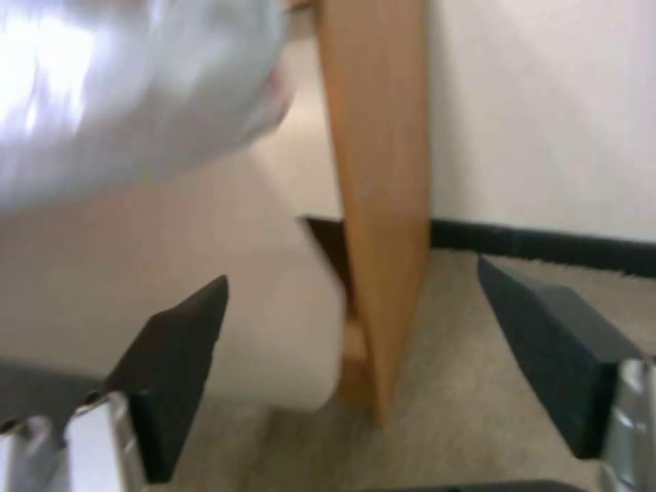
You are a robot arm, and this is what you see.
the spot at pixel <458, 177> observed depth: 61.0 cm
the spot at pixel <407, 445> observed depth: 47.4 cm
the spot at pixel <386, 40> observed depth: 35.3 cm
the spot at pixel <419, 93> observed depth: 49.8 cm
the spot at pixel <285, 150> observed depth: 31.8 cm
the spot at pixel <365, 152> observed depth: 32.8 cm
